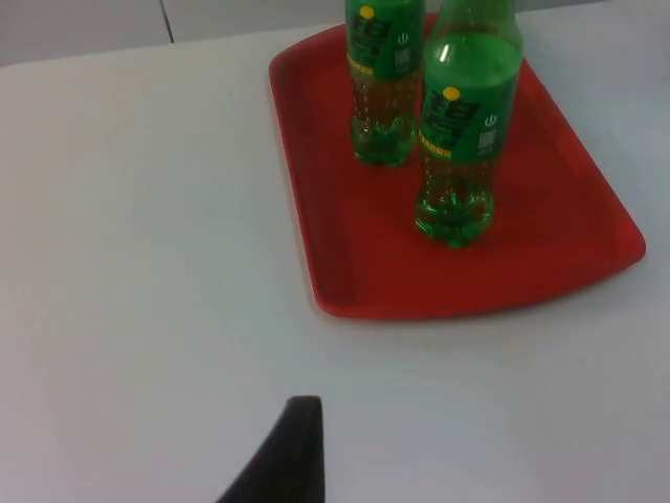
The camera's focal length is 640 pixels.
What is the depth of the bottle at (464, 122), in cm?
41.9
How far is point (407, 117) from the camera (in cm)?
54.5
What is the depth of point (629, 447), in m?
0.404
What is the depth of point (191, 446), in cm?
41.7
